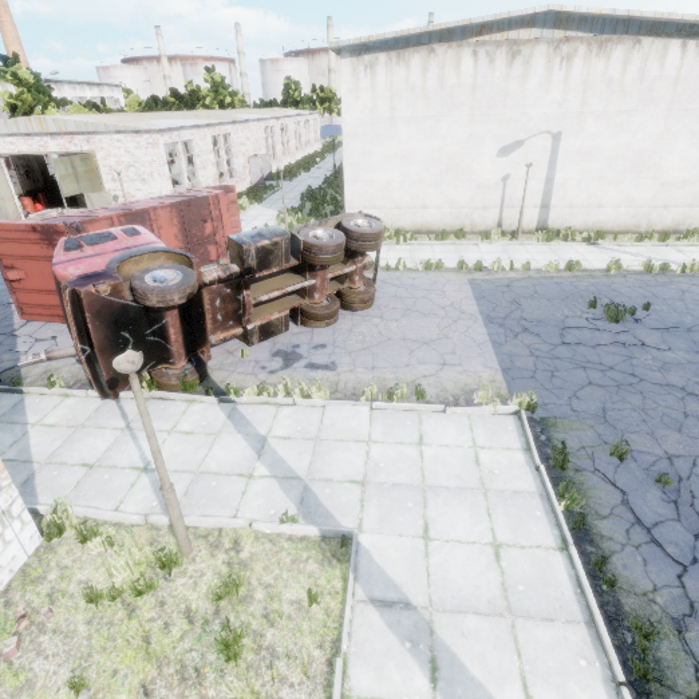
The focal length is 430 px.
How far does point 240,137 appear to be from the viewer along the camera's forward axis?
32086 millimetres

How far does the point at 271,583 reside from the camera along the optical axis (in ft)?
20.1

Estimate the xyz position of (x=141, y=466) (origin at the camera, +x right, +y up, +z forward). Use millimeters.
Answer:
(-3815, -2119, 8052)

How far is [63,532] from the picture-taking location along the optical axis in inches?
271

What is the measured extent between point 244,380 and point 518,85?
54.9ft

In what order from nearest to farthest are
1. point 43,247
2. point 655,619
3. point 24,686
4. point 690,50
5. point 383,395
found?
point 24,686 < point 655,619 < point 383,395 < point 43,247 < point 690,50

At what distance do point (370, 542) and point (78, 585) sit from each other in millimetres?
4075

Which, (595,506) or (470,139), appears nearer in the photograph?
(595,506)

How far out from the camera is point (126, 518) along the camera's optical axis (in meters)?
6.96

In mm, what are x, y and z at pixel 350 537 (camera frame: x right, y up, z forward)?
(12, -2748, 6530)

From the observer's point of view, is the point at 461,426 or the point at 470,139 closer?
the point at 461,426

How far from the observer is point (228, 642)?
17.5ft

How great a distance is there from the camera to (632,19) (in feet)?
51.4

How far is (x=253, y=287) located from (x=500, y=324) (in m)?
7.07

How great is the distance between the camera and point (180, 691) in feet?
16.7

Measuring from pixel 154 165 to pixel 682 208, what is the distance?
25595 millimetres

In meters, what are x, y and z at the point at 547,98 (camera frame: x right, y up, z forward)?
(8.34, 10.63, 17.33)

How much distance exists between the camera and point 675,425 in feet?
28.0

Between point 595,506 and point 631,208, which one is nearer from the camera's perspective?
point 595,506

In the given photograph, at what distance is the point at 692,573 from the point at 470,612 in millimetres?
3153

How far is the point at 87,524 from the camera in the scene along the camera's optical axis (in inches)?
277

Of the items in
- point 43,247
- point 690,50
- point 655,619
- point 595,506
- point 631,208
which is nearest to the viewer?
point 655,619

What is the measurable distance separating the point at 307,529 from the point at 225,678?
1975 millimetres
